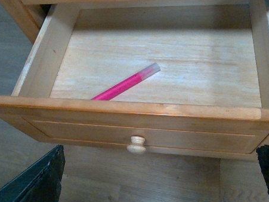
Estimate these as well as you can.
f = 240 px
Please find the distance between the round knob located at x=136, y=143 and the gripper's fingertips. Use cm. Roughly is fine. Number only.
20
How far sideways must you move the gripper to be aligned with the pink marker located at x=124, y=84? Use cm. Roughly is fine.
left by 3
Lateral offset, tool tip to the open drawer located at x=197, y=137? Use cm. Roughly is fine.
right by 6
